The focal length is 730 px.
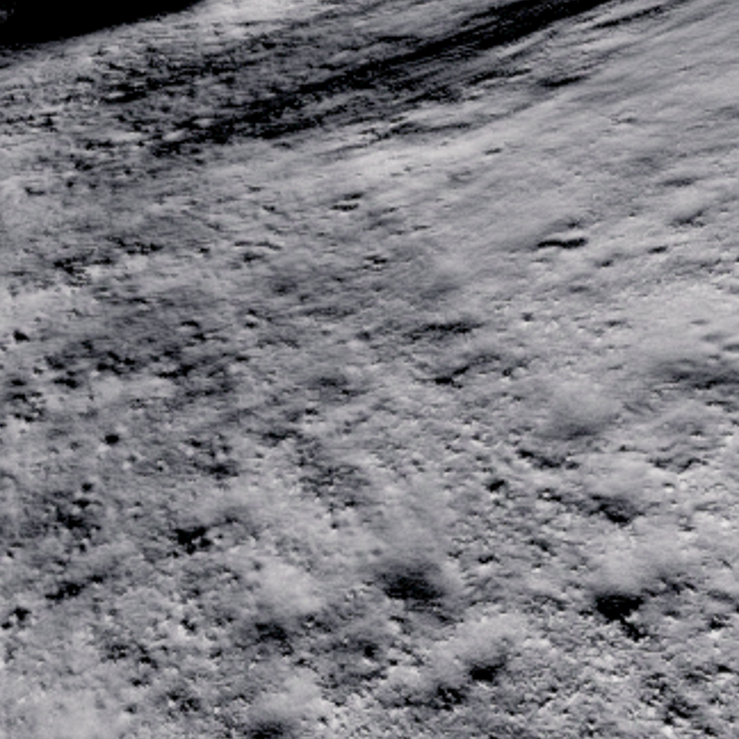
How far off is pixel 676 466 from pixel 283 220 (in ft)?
39.5

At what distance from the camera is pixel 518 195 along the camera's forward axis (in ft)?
42.9

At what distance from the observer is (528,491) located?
8.52 meters

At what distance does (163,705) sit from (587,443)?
548cm

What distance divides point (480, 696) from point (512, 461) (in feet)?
8.46

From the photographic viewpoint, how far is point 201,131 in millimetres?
27982

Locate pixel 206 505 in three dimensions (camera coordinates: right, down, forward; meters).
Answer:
(-2.25, 1.79, 10.98)

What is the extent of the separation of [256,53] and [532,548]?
36161 millimetres

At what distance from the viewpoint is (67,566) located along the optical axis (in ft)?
37.1

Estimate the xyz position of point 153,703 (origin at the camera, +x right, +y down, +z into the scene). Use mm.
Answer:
(-2311, 3533, 8985)

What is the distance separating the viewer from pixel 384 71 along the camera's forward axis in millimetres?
25241

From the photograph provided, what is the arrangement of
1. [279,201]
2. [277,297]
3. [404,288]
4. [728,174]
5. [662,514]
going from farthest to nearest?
[279,201]
[277,297]
[404,288]
[728,174]
[662,514]

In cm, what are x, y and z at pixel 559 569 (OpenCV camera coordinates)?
(195, 194, 771)

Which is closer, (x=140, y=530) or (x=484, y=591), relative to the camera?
(x=484, y=591)

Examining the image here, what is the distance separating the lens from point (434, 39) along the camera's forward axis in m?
26.8

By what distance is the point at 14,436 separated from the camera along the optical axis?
14741mm

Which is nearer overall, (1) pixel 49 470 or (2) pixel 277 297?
(1) pixel 49 470

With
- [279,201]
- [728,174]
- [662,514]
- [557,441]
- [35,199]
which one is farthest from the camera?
[35,199]

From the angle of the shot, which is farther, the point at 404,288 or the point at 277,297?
the point at 277,297

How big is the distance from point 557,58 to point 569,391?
11.9 metres

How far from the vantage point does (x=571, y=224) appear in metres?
11.6

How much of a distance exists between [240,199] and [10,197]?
14714 mm

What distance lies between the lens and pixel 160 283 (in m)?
17.6
